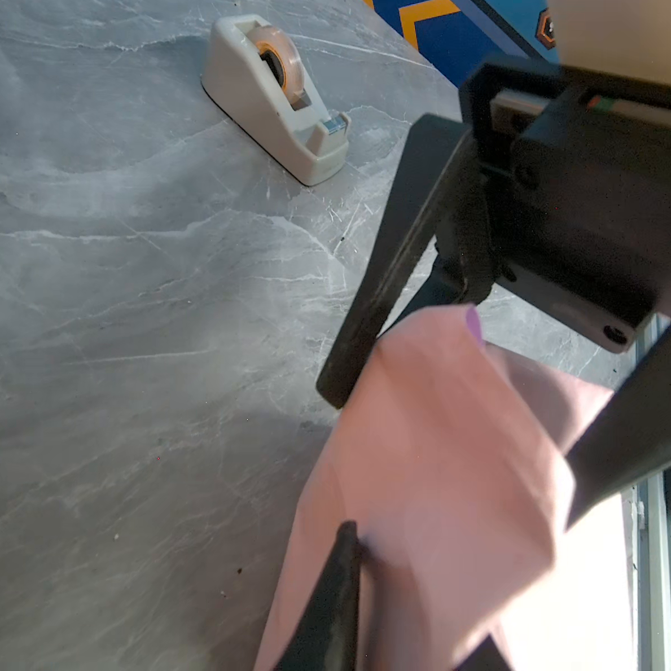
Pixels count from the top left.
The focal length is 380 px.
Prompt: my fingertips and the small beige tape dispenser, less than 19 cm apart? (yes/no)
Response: no

